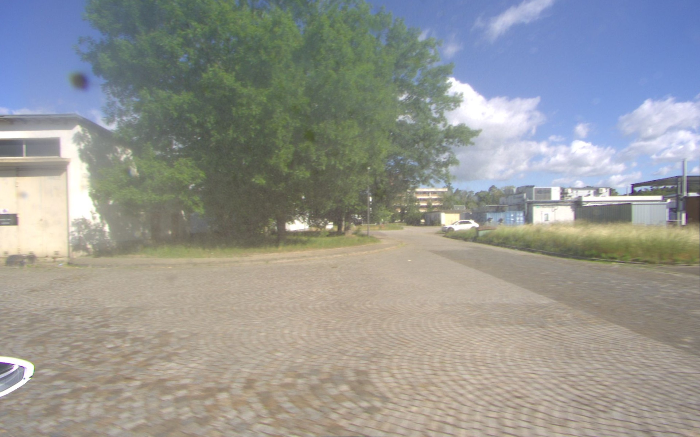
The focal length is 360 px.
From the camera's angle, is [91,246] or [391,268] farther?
[91,246]

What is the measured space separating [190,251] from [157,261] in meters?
1.78

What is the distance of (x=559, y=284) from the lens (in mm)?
8717

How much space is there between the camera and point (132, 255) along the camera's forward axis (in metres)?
14.8

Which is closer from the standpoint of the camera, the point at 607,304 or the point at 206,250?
the point at 607,304

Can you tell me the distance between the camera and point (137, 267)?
12843mm

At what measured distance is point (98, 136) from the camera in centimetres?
1579

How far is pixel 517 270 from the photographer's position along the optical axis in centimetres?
1123

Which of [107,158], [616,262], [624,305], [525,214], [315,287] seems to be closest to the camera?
[624,305]

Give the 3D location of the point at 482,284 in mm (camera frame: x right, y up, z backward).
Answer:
(3242, -1397, -8795)

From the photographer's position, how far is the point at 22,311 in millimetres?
6377

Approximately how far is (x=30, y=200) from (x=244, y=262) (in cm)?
961

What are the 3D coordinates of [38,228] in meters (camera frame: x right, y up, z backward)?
(-13.10, -0.14, -15.01)

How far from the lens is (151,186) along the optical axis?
45.5 ft

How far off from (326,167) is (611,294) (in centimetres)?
1104

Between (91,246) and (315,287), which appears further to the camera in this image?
(91,246)

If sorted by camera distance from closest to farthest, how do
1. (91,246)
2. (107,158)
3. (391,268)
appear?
(391,268), (91,246), (107,158)

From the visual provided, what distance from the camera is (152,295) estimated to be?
7.62 meters

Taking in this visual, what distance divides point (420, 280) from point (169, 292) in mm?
6080

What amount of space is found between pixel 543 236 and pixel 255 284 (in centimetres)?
1725

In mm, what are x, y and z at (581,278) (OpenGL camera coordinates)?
(6296, -1390, -9754)

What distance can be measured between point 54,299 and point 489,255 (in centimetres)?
1536

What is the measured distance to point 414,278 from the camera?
9826mm
